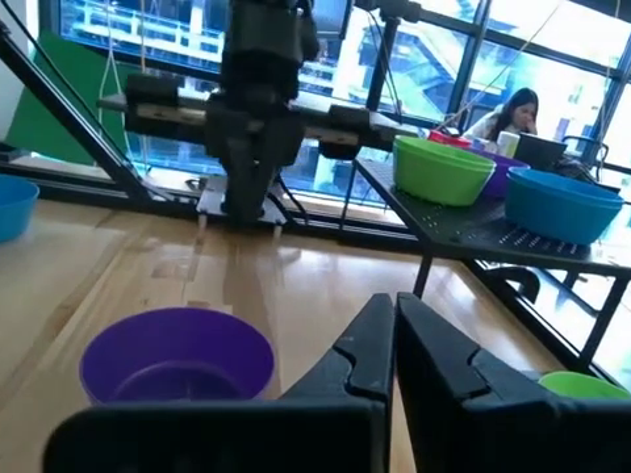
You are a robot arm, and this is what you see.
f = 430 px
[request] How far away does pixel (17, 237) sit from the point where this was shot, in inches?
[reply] 19.6 inches
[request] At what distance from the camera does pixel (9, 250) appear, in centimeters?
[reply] 47.2 centimeters
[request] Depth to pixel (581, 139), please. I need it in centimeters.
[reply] 348.6 centimeters
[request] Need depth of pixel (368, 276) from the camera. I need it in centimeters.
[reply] 58.3 centimeters
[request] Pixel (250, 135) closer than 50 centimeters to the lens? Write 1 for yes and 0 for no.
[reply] 1
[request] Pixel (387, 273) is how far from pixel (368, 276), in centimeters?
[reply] 3.3 centimeters
